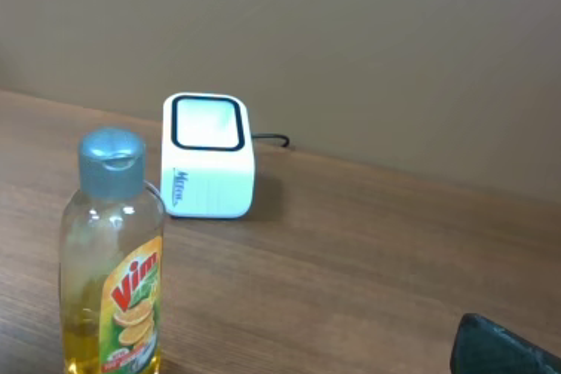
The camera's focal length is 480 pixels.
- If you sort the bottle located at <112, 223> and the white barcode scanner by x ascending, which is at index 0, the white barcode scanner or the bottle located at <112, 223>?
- The bottle.
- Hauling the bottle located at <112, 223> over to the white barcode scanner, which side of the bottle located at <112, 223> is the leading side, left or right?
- Right.
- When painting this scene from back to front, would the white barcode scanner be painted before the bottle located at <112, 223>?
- Yes.
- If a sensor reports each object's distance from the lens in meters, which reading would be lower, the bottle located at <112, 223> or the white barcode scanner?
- The bottle.
